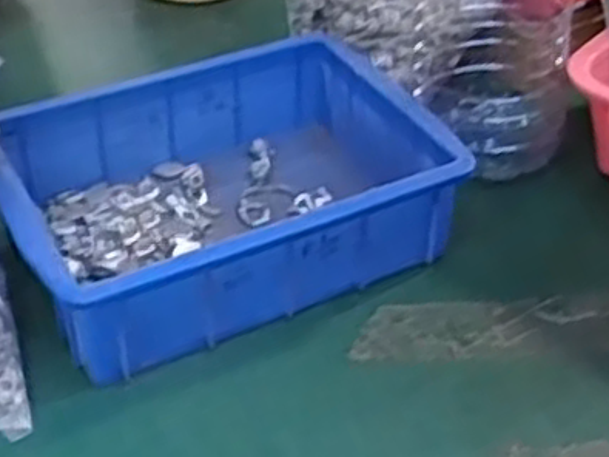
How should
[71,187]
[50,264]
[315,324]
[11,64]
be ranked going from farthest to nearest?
[11,64] > [71,187] > [315,324] > [50,264]

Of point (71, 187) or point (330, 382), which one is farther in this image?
point (71, 187)

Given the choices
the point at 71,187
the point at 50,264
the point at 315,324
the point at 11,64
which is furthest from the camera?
the point at 11,64

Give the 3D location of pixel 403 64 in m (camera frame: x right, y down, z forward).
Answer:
(0.066, -0.110, 0.670)

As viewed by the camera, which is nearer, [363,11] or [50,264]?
[50,264]

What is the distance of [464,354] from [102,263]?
20.9 centimetres

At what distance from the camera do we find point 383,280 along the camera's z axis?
1.902 feet

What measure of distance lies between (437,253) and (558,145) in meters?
0.130

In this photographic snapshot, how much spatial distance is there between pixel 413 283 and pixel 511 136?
0.160 m

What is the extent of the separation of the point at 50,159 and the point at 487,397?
0.971 feet

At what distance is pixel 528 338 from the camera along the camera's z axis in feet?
1.813

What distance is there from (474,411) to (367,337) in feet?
0.237

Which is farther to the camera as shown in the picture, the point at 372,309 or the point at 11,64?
the point at 11,64

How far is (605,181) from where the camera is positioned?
2.127 ft

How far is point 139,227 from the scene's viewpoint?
23.86 inches

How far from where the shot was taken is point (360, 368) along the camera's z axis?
0.535 m

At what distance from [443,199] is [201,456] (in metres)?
0.191

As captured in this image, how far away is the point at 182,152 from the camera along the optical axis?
0.657 meters

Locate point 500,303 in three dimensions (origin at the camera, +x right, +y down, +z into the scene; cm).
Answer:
(11.1, 4.2, 57.0)

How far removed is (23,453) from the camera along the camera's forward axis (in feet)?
1.601

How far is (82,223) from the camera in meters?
0.606

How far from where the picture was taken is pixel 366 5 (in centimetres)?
67.3

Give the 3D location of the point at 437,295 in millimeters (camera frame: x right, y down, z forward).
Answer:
(76, 38, 578)
